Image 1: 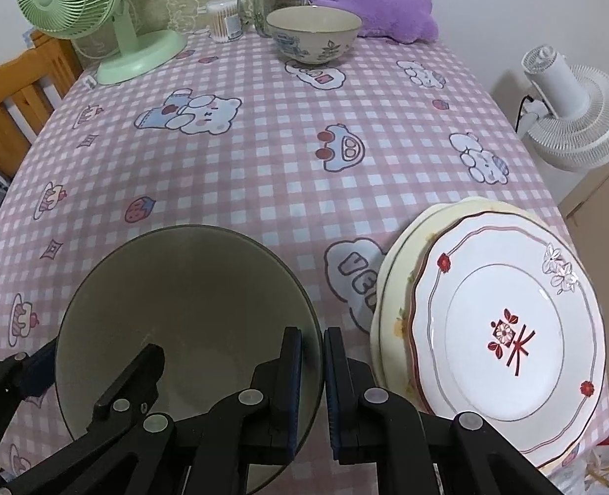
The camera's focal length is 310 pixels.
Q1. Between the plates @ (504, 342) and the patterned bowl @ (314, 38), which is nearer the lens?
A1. Closer: the plates

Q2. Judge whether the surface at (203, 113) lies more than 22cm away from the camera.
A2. yes

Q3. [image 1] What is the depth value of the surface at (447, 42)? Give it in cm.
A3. About 50.0cm from the camera.

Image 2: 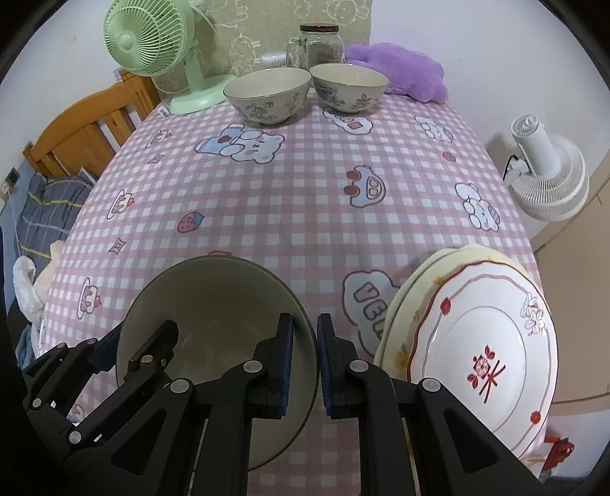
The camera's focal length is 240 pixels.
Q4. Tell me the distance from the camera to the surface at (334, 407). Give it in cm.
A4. 6.6cm or so.

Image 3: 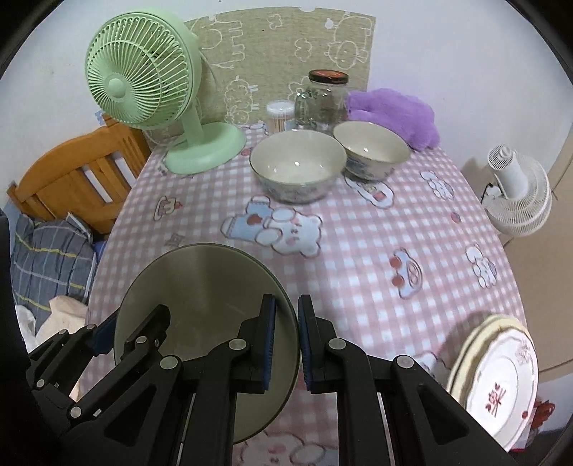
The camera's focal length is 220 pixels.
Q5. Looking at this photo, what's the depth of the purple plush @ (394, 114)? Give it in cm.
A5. The purple plush @ (394, 114) sits about 34.9cm away.

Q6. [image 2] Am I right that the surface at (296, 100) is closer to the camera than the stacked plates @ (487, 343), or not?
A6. no

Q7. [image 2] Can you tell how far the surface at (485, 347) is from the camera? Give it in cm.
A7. I'd estimate 14.0cm.

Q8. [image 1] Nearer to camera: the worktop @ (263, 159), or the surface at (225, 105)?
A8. It looks like the worktop @ (263, 159) is nearer.

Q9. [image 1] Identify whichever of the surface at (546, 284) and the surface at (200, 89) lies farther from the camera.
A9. It would be the surface at (200, 89).

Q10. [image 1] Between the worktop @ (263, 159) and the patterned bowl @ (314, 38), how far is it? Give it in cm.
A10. I get 16.7cm.

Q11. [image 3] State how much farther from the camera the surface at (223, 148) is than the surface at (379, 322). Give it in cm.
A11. Looks like 15.1cm.

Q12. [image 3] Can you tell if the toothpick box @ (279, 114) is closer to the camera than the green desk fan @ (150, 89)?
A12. no

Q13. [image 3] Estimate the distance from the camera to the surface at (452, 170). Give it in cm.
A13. The depth is 36.2cm.

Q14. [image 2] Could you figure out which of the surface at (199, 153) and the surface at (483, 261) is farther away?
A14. It's the surface at (199, 153).

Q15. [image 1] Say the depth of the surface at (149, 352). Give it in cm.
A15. The surface at (149, 352) sits about 11.7cm away.

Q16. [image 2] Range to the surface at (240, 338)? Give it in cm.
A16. Depth: 15.8cm.

